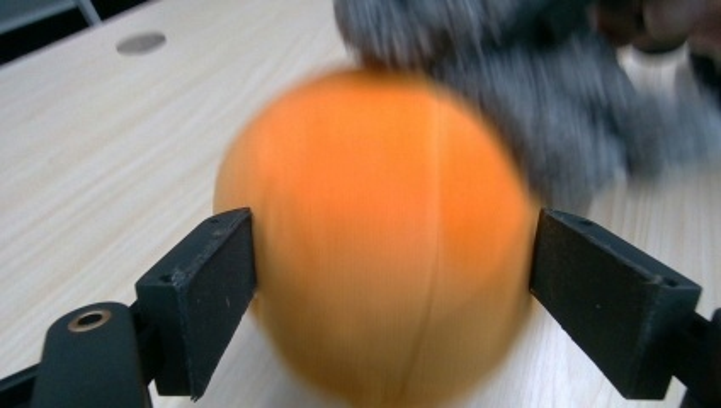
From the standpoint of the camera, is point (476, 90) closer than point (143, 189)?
Yes

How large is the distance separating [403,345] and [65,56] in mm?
462

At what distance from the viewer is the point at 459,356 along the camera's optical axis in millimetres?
88

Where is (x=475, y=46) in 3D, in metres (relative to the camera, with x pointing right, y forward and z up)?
(0.034, 0.108, 0.046)

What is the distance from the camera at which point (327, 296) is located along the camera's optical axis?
8.5 cm

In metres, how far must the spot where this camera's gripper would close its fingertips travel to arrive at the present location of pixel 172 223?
0.16

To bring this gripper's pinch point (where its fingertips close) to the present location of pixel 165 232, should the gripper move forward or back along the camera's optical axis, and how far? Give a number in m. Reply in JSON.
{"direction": "forward", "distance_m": 0.104}

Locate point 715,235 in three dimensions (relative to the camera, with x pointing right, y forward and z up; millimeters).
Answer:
(195, 202, -17)

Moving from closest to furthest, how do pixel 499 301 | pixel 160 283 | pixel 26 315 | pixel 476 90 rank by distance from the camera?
pixel 160 283, pixel 499 301, pixel 476 90, pixel 26 315

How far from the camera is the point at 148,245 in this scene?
21.1 cm

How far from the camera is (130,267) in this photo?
20.2cm

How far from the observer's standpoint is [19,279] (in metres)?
0.20

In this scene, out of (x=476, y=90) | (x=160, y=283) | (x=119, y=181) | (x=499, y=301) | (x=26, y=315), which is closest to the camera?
(x=160, y=283)

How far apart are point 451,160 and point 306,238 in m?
0.04

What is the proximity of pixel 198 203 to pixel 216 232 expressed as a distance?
166mm

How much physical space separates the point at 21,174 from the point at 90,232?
93 millimetres

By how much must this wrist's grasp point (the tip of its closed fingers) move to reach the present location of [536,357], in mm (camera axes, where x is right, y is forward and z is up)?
(68, 49, -61)

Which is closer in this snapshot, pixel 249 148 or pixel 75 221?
pixel 249 148

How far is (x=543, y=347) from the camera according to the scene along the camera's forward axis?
166mm

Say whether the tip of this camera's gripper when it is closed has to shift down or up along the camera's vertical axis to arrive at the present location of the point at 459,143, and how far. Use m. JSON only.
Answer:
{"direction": "up", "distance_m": 0.023}

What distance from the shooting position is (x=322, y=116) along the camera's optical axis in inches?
3.57

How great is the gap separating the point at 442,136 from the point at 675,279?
56mm

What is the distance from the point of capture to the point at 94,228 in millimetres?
222

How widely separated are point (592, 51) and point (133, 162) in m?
0.28

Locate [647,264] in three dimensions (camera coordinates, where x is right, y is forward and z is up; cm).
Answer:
(5.4, 6.8, -1.1)

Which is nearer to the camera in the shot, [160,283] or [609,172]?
[160,283]

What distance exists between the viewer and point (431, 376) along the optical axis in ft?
0.29
